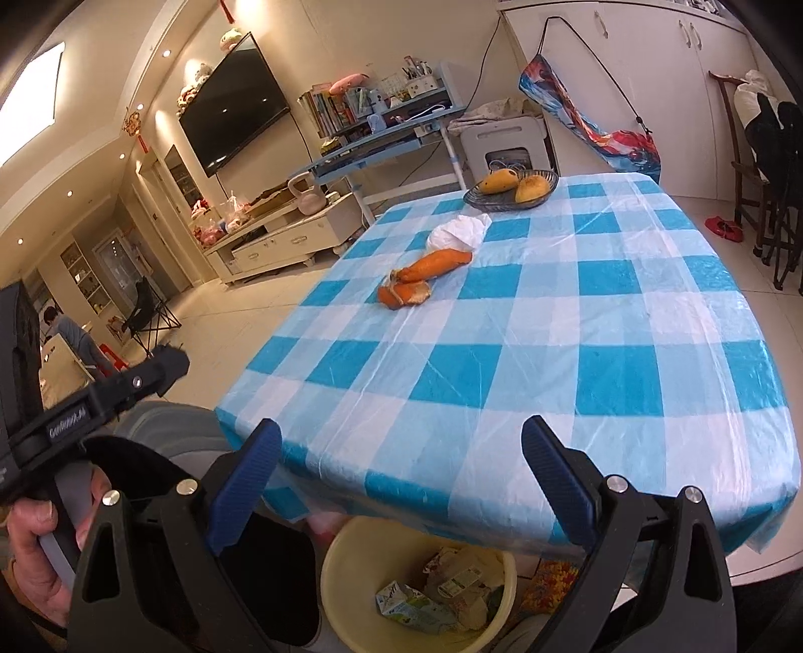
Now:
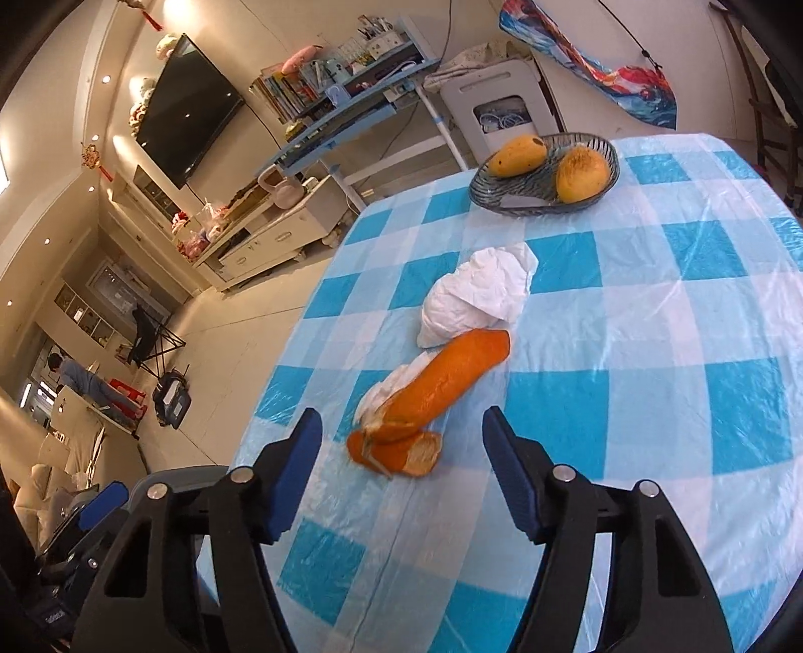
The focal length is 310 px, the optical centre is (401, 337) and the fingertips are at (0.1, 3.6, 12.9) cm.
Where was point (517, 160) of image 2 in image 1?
[497, 183]
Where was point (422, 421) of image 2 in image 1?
[425, 275]
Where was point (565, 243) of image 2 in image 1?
[513, 223]
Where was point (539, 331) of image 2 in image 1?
[488, 254]
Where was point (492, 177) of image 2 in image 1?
[480, 193]
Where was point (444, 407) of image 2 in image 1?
[435, 275]
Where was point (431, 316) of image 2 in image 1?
[432, 240]
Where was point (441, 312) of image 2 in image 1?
[438, 238]
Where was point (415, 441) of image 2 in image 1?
[419, 284]
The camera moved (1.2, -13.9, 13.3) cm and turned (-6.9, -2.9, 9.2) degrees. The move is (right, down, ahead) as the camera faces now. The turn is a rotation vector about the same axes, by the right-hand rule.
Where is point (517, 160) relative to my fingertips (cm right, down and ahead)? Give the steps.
In image 1: (497, 183)
Lens distortion: too large to triangulate
Depth by eye ~ 24.7 cm
Right of the camera ~ 11.2 cm
Down from the camera ~ -17.0 cm
From the fingertips = (right, down, depth) - fingertips = (11.2, -17.0, 24.7) - (0.1, 3.6, 12.9) = (11.1, -20.6, 11.8) cm
Between the fingers? no
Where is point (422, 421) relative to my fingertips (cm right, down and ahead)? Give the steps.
In image 1: (425, 275)
Lens distortion: small
Without the rotation = (425, 275) rotated by (6.9, 2.9, -9.2) degrees = (428, 230)
Shift in y = 230 - 421 = -191 px
Pixels from centre = 230 - 337 = -107 px
Depth = (focal length * move down - pixels from centre * move ahead) / shift = (310 * (-13.9) - (-107) * 13.3) / (-191) = (-4309 - (-1423.1)) / (-191) = -2885.9 / (-191) = 15.1 cm
Right of the camera = (x - centre x) * depth / focal length = (422 - 401) * 15.1 / 310 = 1.0 cm
Down from the camera = (y - centre y) * depth / focal length = (421 - 337) * 15.1 / 310 = 4.1 cm
From the fingertips = (right, down, depth) - fingertips = (1.0, 4.1, 15.1) - (0.1, 3.6, 12.9) = (0.9, 0.5, 2.2) cm
Between the fingers? no
